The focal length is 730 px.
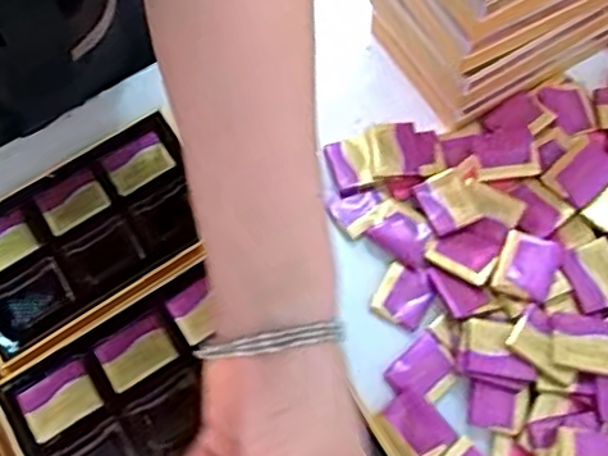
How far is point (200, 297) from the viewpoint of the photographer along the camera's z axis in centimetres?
43.1

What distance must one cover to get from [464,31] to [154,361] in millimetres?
260

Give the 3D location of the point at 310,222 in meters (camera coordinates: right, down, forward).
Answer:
(0.002, -0.003, 0.300)

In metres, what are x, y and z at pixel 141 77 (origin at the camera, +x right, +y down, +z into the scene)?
(-0.118, -0.109, 0.517)

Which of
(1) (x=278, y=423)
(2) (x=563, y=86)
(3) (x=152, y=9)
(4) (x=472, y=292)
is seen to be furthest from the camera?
(2) (x=563, y=86)

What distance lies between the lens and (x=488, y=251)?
0.462 meters

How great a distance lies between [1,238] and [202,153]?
0.664 feet

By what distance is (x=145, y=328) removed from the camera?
429mm

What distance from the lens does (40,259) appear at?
0.448m

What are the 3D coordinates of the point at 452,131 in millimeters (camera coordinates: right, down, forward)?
(104, -68, 513)

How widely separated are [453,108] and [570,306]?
14.6cm

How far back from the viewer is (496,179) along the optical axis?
1.578 ft

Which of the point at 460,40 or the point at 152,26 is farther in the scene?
the point at 460,40

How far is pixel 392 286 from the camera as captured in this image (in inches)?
18.51

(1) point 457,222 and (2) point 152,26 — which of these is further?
(1) point 457,222

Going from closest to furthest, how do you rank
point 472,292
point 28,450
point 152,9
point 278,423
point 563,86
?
point 278,423 < point 152,9 < point 28,450 < point 472,292 < point 563,86

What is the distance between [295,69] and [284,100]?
0.016 m

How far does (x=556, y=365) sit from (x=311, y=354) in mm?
198

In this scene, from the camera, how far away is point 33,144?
52.2cm

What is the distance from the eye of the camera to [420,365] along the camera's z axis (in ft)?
1.465

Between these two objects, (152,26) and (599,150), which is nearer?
(152,26)

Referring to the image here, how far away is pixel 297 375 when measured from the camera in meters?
0.289

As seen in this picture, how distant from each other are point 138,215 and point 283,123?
18.6 centimetres
